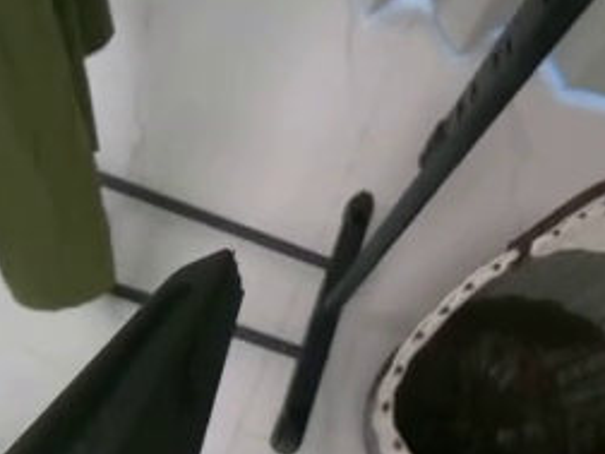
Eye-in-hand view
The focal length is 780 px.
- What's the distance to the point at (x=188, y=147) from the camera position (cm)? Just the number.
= 118.4
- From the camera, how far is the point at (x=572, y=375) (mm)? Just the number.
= 1091
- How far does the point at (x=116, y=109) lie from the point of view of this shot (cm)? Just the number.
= 118.7
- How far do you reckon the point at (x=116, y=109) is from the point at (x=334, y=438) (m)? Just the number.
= 0.555
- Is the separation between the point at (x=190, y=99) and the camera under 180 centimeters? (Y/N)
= Y
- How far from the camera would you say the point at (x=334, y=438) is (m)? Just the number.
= 1.065
